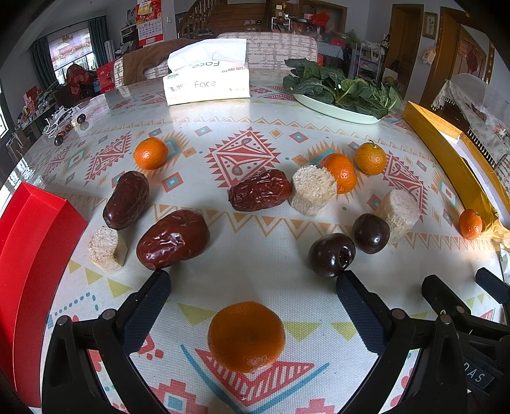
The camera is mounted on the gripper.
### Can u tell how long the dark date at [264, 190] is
Around 0.040 metres.

